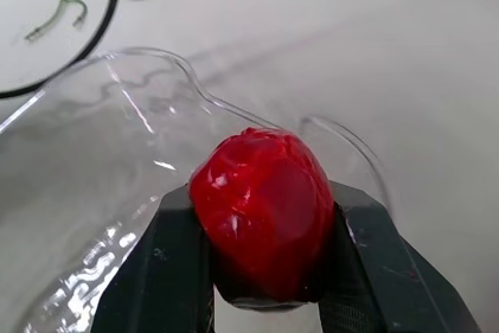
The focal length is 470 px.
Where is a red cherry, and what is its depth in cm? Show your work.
Pixel: (262, 203)
Endpoints: (221, 142), (312, 267)
Apparent size = sqrt((312 - 221)^2 + (267 - 142)^2) = 155 px
True size ≈ 2.5 cm
Depth = focal length * true size / apparent size = 470 * 2.5 / 155 = 7.6 cm
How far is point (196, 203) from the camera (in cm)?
7.6
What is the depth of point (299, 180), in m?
0.072
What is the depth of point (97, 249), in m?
0.235
